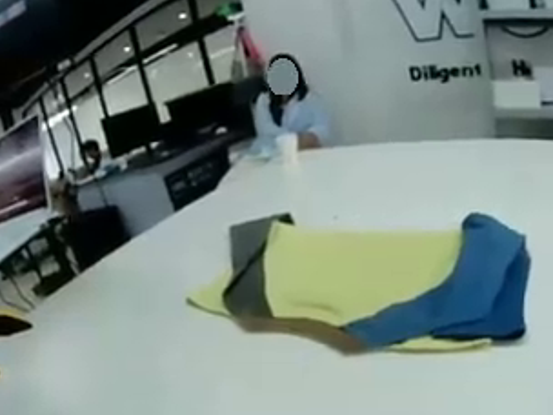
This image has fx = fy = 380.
Does pixel column 317, row 26 or pixel column 151, row 299 sit farther from the camera?
Options: pixel column 317, row 26 | pixel column 151, row 299
Answer:
pixel column 317, row 26
In terms of depth, which comes first from the camera: pixel column 499, row 295 or pixel column 308, row 275?
Options: pixel column 308, row 275 | pixel column 499, row 295
Answer:
pixel column 499, row 295
Depth ordering question: pixel column 248, row 31 in front of pixel column 510, row 350 relative to the camera?
Options: No | Yes
Answer:
No
please estimate depth for pixel column 142, row 20
Options: 14564 millimeters | 7816 millimeters | 4195 millimeters
Answer:
4195 millimeters
How much is the distance from pixel column 248, row 31 to pixel column 499, row 295?
Options: 5265 millimeters | 17083 millimeters | 2923 millimeters | 9483 millimeters
Answer:
2923 millimeters
